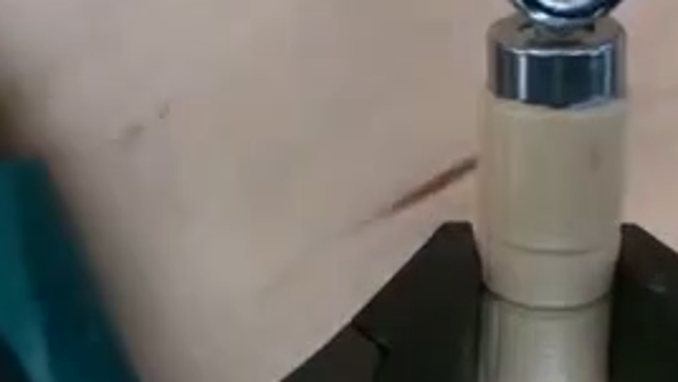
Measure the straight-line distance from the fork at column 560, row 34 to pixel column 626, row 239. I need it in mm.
28 millimeters
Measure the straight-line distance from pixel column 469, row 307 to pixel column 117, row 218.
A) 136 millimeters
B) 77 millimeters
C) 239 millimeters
B
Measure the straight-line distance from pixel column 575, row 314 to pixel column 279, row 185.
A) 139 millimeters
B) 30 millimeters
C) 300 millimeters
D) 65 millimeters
D
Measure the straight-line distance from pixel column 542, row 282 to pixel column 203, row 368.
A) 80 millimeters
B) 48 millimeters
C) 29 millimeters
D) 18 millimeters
A
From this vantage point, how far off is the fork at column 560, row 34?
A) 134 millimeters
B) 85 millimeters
B
